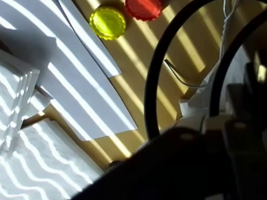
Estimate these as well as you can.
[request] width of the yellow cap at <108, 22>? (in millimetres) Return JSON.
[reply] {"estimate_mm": 31}
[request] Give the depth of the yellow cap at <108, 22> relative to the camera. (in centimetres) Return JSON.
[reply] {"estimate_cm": 33.0}
